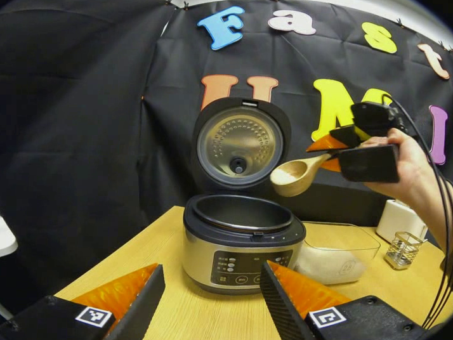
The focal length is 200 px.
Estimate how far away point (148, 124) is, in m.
0.784
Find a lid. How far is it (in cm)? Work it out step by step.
Location: (243, 125)
Edges: (193, 141), (286, 144)
Size in the image = √((286 − 193)² + (144 − 141)²) = 93 px
Actual size ≈ 18.8 cm
Distance = focal length × actual size / size in the image = 200 × 18.8 / 93 = 40.4 cm
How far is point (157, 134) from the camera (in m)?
0.793
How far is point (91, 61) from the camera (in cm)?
54.4
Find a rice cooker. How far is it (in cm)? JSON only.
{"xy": [246, 230], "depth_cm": 26.2}
